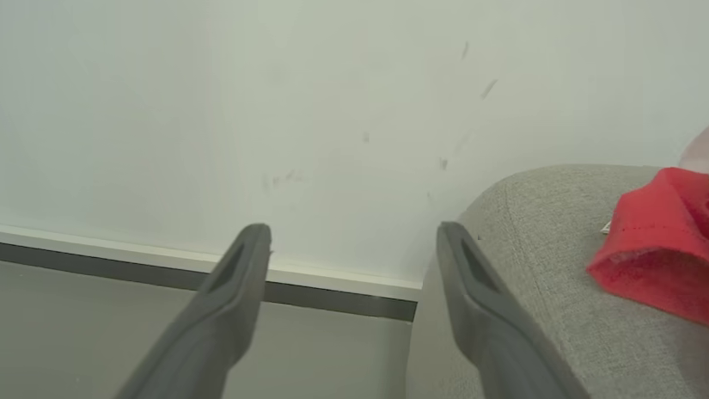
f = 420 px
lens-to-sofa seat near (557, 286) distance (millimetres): 202
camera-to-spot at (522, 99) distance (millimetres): 420
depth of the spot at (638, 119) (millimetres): 410
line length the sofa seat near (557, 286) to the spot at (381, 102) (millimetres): 290
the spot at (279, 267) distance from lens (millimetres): 563
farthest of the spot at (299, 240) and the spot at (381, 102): spot at (299, 240)
